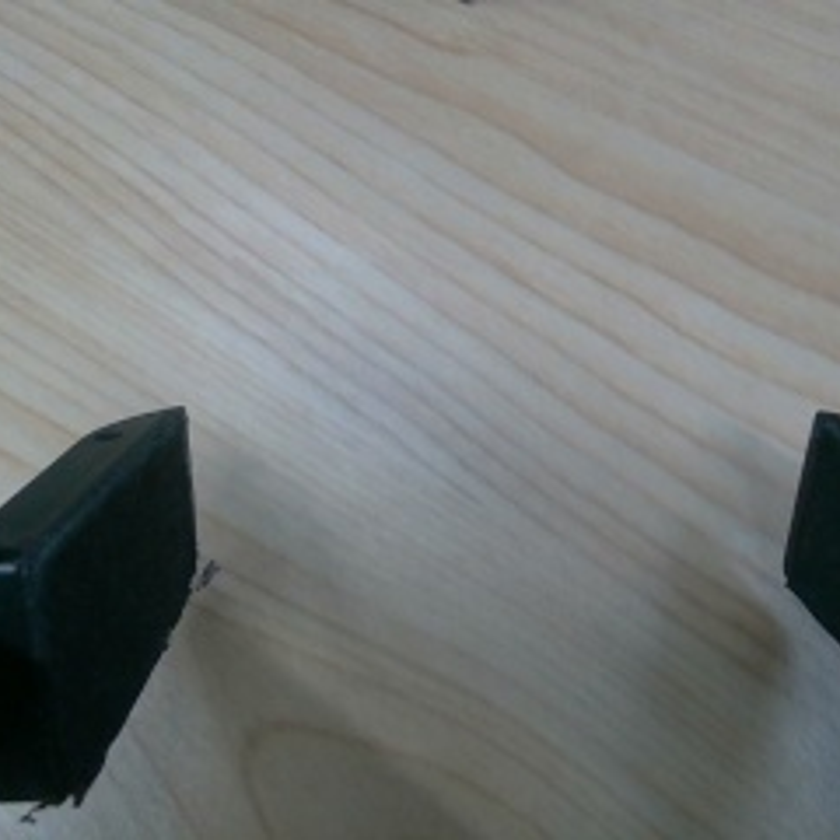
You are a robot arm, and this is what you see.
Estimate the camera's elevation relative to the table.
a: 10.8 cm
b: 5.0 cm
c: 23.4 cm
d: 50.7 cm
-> a
